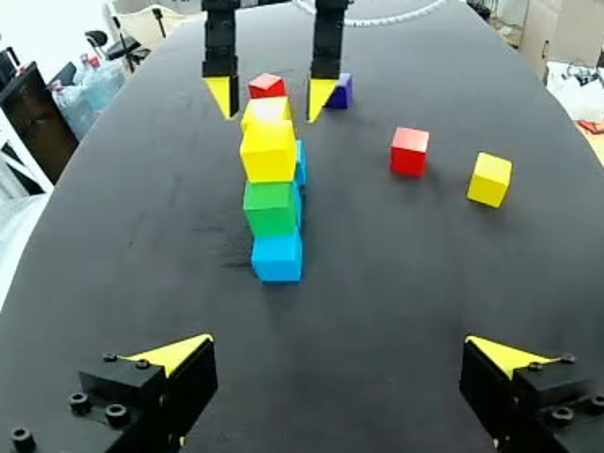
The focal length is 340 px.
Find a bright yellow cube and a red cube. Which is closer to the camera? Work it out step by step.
Bright yellow cube: at (262, 111), depth: about 23.5 cm
Red cube: at (409, 143), depth: about 29.1 cm
Compare the depths: 23.5 < 29.1
Closer: bright yellow cube
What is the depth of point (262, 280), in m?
0.245
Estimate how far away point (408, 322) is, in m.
0.225
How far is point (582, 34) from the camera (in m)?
1.401
